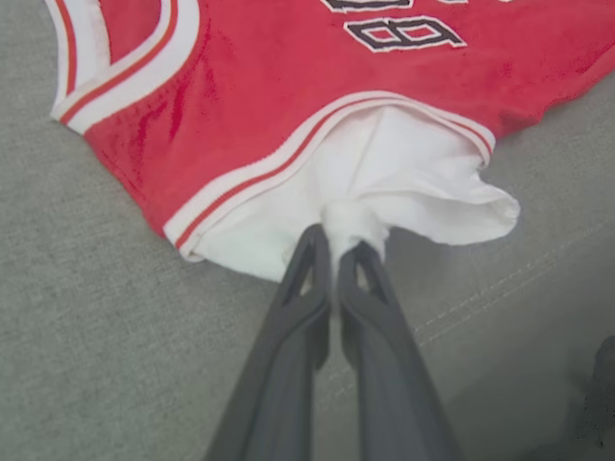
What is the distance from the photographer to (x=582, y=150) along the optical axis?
0.246 m

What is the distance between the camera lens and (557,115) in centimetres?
25.0

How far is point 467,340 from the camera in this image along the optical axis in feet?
0.679

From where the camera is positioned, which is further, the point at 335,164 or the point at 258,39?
the point at 258,39

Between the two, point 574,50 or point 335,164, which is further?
point 574,50

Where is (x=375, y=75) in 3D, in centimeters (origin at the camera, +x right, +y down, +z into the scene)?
(3.5, -8.0, 22.2)

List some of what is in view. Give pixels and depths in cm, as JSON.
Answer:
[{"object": "white sleeve", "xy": [398, 183], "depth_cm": 15.0}]

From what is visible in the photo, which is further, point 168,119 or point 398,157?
point 168,119

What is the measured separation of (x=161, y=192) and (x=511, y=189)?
170 millimetres

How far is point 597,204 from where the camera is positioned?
0.239 meters

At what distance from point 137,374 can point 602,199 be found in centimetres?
25.3

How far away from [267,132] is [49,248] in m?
0.095

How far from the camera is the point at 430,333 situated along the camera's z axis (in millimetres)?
198

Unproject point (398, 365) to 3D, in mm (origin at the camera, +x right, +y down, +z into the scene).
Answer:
(14, 20, 67)

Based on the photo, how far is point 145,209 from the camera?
183mm

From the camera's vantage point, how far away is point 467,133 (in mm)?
171

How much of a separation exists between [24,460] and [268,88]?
0.170 meters

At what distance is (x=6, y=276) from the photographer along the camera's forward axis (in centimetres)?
16.9
